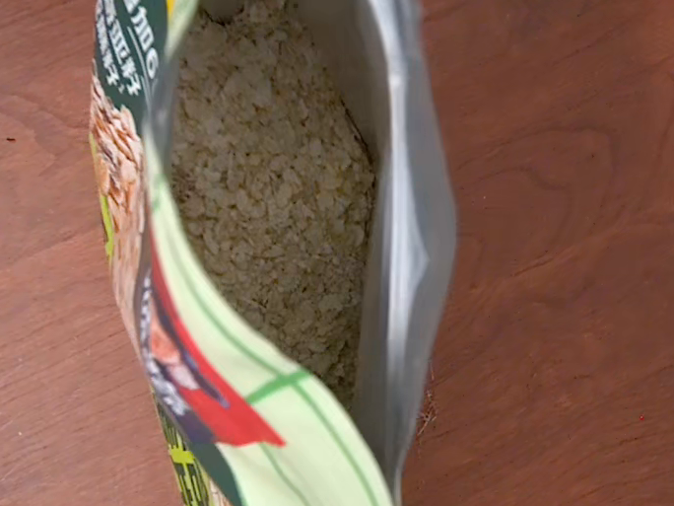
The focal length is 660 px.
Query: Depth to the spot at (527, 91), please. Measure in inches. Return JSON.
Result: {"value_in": 11.8}
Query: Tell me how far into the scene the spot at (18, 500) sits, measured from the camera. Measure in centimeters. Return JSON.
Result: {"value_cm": 27.6}
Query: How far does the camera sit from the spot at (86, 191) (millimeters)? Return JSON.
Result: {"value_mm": 287}
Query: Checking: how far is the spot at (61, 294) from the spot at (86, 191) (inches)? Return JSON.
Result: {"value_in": 1.6}
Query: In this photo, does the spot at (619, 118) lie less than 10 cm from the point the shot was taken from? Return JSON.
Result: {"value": false}
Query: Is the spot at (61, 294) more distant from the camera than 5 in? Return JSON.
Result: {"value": true}
